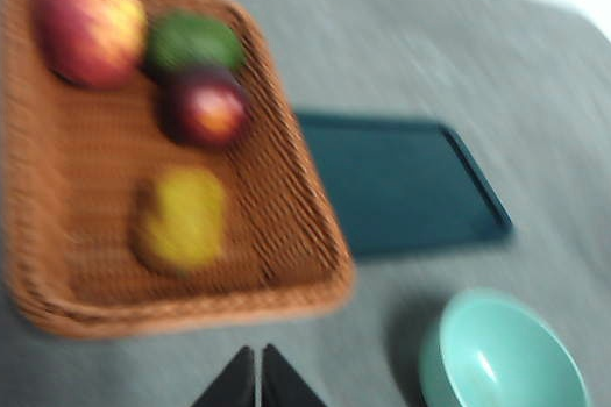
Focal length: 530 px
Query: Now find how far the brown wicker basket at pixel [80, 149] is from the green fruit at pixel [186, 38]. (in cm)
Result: 11.6 cm
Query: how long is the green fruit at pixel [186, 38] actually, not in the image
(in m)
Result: 0.068 m
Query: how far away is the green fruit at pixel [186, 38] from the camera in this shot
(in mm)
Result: 397 mm
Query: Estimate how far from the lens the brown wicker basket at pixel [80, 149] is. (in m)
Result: 0.365 m
